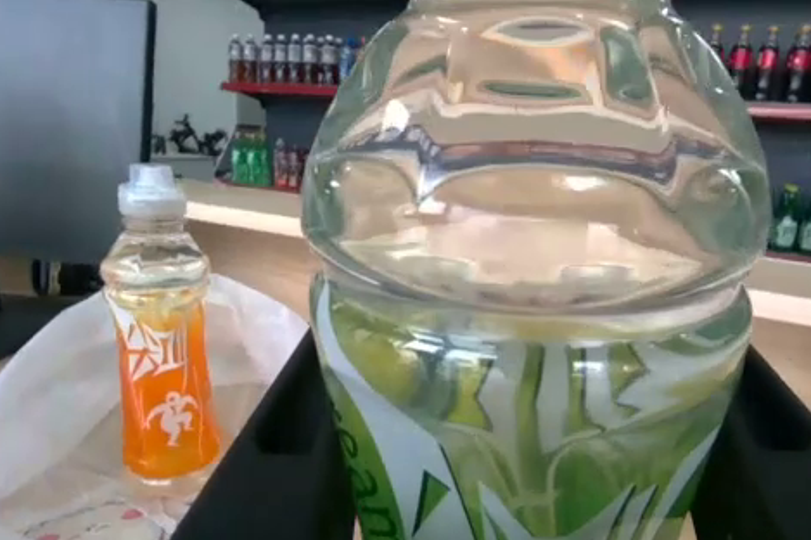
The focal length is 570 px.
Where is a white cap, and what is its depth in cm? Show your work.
Position in the image: (151, 198)
Edges: (152, 165), (152, 217)
Apparent size = 217 - 165 = 52 px
Actual size ≈ 3.3 cm
Distance = focal length · actual size / apparent size = 570 · 3.3 / 52 = 36.2 cm
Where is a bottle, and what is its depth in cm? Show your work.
Position in the image: (154, 269)
Edges: (148, 166), (167, 482)
Apparent size = √((167 - 148)² + (482 - 166)²) = 317 px
Actual size ≈ 21.8 cm
Distance = focal length · actual size / apparent size = 570 · 21.8 / 317 = 39.2 cm
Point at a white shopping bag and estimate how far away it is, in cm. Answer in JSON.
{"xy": [35, 514], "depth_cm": 37.1}
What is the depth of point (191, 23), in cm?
272.8
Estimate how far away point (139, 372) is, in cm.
37.6
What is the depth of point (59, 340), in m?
0.41
